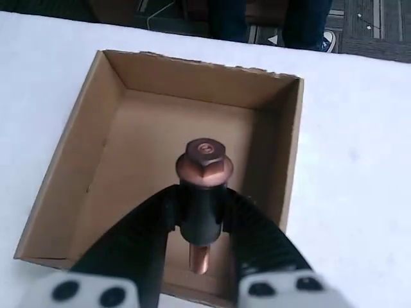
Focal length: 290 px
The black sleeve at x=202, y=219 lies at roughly 12.9 centimeters from the camera.
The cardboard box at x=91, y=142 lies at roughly 23.6 centimeters from the camera.
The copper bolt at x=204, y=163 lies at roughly 11.5 centimeters from the camera.
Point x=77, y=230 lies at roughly 22.5 centimeters from the camera.
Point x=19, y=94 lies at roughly 27.8 centimeters from the camera.
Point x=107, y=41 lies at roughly 29.4 centimeters from the camera.
